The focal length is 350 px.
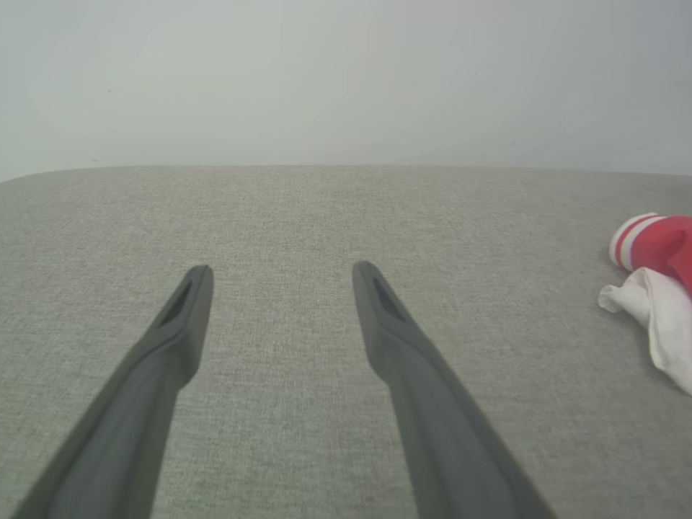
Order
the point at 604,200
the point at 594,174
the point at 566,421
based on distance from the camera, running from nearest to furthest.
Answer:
1. the point at 566,421
2. the point at 604,200
3. the point at 594,174

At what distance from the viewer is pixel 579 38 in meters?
0.492

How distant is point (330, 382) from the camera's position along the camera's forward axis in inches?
6.59

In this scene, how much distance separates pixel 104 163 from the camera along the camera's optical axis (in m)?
0.542

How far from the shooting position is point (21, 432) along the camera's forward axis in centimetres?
13.5

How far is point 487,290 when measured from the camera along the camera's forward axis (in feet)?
0.734

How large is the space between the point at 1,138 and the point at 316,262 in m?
0.654

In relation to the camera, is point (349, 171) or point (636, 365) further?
point (349, 171)

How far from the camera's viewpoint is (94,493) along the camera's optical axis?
4.8 centimetres

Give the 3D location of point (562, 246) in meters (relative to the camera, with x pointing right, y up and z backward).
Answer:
(0.153, 0.010, -0.268)

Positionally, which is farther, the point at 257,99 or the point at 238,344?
the point at 257,99

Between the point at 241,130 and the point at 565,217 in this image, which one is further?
the point at 241,130

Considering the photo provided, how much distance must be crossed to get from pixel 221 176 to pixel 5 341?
0.235 meters

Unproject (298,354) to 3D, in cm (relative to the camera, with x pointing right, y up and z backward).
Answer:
(-2.4, -4.8, -17.7)

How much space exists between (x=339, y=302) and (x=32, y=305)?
0.610 ft

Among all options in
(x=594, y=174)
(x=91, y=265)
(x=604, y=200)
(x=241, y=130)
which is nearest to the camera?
(x=91, y=265)

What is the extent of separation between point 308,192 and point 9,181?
342 mm

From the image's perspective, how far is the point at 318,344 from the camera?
18.3 cm

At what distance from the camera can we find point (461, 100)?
53.0cm

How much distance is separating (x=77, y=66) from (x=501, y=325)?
2.052 ft

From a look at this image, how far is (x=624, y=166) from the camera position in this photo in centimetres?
61.4

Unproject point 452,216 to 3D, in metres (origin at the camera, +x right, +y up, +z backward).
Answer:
(0.085, 0.035, -0.294)

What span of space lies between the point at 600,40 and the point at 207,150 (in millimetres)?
585
